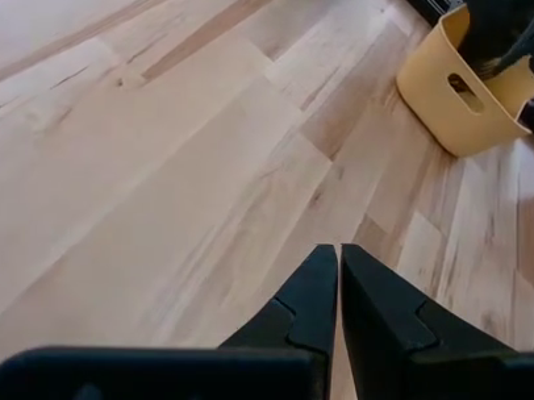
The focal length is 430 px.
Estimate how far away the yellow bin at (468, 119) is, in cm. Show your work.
Actual span ≈ 13.8 cm
Edges: (418, 46), (523, 135)
Span in the image = √((523 − 418)² + (135 − 46)²) = 138 px
Distance = focal length × actual span ÷ span in the image = 430 × 13.8 ÷ 138 = 43.0 cm
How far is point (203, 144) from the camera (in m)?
0.281
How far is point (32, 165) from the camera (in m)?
0.213
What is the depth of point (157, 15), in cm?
31.1
